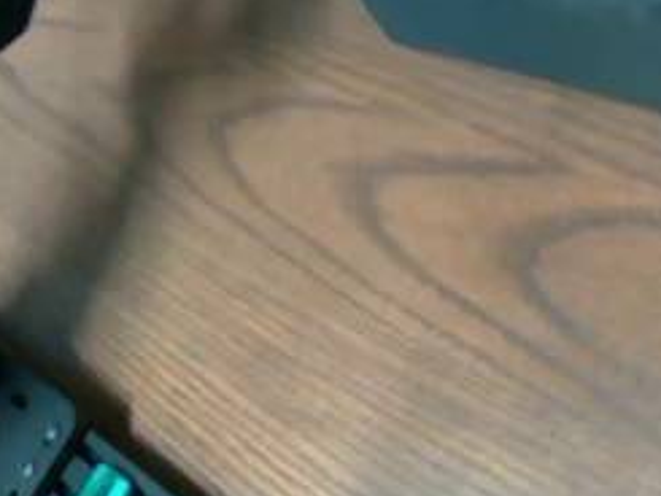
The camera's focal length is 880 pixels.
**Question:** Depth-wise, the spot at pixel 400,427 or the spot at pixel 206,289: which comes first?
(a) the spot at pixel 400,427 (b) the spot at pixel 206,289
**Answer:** (a)

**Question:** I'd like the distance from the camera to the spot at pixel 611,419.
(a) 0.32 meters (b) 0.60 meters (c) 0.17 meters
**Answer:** (a)

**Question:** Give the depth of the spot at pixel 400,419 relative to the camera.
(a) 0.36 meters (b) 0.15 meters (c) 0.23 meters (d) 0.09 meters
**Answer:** (a)

